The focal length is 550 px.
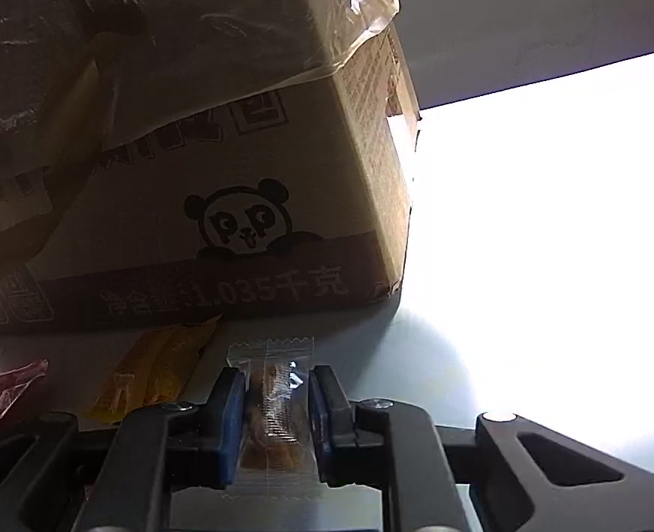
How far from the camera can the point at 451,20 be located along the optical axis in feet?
4.526

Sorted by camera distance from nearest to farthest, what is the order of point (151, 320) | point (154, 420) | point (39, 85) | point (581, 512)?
point (581, 512), point (154, 420), point (39, 85), point (151, 320)

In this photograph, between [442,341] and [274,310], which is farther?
[274,310]

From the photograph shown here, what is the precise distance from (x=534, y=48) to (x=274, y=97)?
1.469m

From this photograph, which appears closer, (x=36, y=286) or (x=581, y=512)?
(x=581, y=512)

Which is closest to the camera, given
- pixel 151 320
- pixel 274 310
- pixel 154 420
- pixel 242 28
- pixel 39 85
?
pixel 154 420

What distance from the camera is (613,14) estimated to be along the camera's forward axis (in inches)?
52.68

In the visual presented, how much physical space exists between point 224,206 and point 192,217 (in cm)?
1.7

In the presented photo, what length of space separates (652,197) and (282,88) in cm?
18.1

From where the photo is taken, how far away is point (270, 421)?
5.15 inches

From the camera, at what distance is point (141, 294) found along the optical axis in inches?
10.36

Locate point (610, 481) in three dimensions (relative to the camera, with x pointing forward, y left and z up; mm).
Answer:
(67, -40, -30)

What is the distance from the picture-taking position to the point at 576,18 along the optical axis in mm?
1356

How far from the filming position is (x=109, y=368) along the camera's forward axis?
25.5 cm

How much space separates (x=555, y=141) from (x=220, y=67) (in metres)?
0.222

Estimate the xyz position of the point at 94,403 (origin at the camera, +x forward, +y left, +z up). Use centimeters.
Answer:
(23.4, 10.4, -6.4)

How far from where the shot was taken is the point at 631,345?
0.171m

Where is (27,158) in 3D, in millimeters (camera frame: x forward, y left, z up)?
(221, 133, 48)

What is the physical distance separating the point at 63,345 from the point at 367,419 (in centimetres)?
24.6

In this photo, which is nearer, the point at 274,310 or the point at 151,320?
the point at 274,310

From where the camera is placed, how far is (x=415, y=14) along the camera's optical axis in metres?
1.372

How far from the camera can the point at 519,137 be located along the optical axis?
337 mm

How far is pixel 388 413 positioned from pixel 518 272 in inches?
5.77
